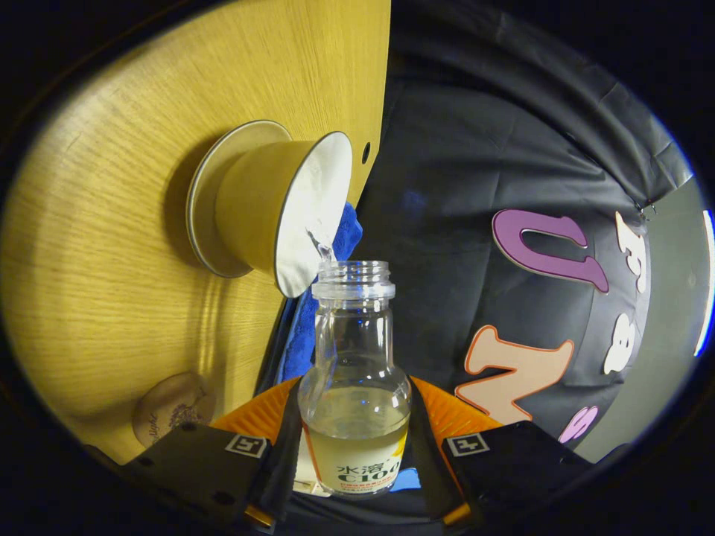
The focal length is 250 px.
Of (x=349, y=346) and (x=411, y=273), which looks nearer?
(x=349, y=346)

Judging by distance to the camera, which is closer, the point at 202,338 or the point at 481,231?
the point at 202,338

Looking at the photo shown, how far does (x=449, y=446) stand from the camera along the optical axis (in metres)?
0.058

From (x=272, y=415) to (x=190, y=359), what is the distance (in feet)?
0.321

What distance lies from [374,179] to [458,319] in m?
0.426

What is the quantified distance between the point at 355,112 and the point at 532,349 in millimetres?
640

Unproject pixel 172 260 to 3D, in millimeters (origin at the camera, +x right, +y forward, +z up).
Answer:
(-105, 105, 6)

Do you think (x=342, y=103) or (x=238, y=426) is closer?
(x=238, y=426)

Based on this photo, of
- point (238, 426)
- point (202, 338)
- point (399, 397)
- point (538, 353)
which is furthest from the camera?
point (538, 353)

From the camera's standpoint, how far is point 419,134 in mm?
490

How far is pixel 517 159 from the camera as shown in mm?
432

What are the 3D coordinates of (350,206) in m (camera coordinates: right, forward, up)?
(-0.010, 0.334, 0.102)

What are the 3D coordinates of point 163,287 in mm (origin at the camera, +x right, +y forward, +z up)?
(-111, 102, -12)

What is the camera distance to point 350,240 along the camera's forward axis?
1.256 feet

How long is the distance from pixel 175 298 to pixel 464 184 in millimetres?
586

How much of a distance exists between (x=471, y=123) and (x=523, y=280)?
1.479 ft

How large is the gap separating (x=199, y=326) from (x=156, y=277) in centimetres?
6.4

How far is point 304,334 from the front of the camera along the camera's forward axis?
296 mm

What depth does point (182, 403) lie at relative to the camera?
118 millimetres

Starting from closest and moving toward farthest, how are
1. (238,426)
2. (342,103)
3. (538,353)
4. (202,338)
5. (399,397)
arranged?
(238,426) → (399,397) → (202,338) → (342,103) → (538,353)

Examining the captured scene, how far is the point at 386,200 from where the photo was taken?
55.0 cm

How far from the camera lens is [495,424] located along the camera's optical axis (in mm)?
70

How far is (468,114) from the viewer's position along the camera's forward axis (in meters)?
0.429
